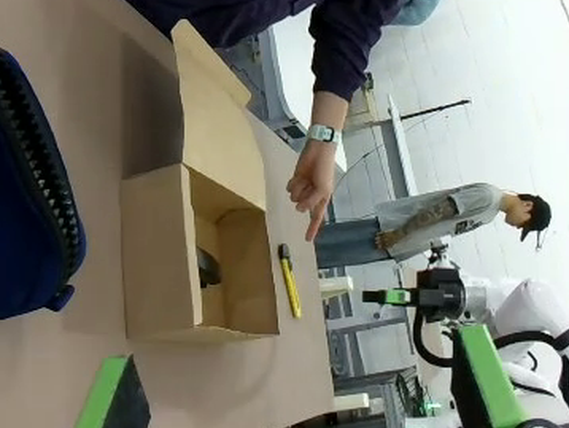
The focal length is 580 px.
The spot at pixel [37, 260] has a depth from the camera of 0.4 metres.
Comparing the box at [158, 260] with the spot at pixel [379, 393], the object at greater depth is the spot at pixel [379, 393].
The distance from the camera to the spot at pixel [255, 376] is 0.9 metres.
